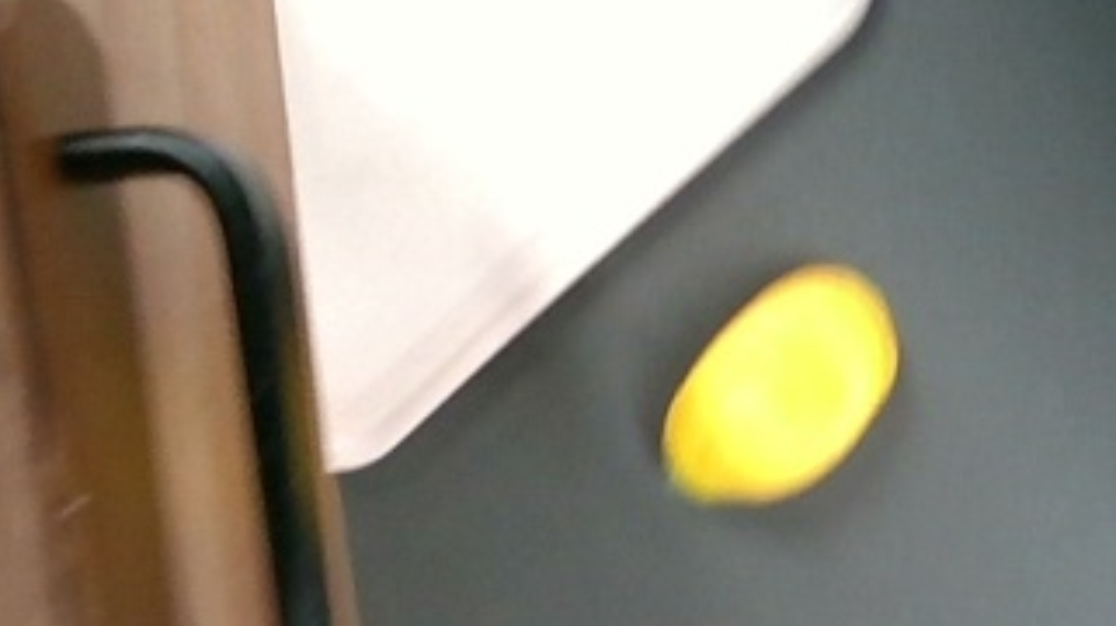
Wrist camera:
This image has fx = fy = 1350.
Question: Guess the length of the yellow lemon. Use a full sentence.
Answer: The real-world length of the yellow lemon comes to approximately 0.088 m.

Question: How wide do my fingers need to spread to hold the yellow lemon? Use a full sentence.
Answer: For the yellow lemon, the width is 0.054 m.

